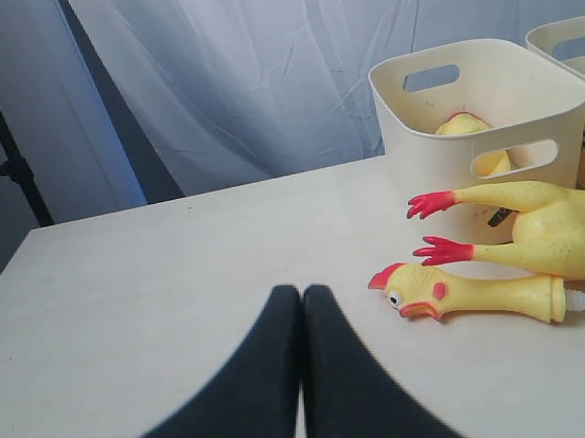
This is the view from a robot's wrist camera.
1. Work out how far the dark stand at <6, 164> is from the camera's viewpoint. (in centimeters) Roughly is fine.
84 centimeters
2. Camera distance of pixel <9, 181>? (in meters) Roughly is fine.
1.01 meters
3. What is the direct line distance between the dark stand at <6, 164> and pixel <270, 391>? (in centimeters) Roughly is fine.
89 centimeters
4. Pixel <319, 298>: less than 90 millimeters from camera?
no
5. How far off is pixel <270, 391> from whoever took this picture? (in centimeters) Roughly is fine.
8 centimeters
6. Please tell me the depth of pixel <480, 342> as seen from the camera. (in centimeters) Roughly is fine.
46 centimeters
